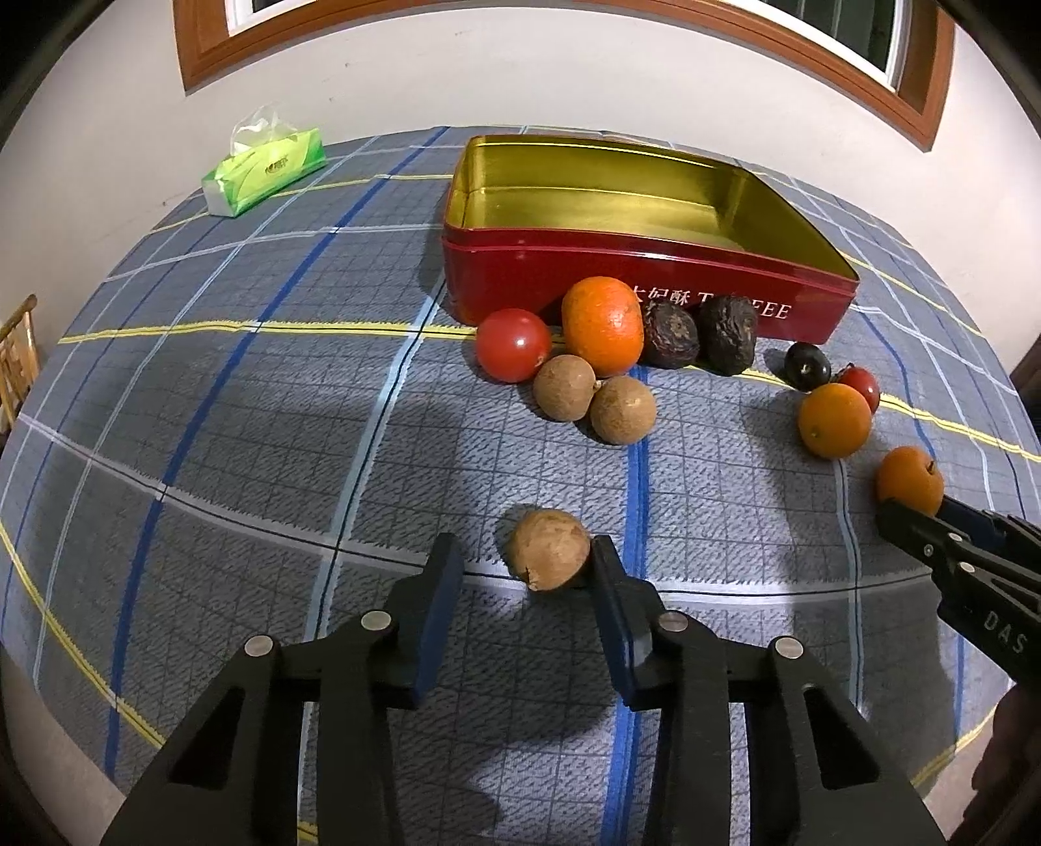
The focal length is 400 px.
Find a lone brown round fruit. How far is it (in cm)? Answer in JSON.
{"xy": [548, 548], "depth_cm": 10.9}
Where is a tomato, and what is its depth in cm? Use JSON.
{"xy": [513, 343], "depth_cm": 14.9}
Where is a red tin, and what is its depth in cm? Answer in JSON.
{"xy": [591, 258], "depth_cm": 15.5}
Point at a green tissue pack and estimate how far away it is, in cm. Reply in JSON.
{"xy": [264, 171], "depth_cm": 28.7}
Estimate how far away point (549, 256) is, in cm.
15.4
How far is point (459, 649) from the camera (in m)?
0.110
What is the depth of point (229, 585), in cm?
11.5
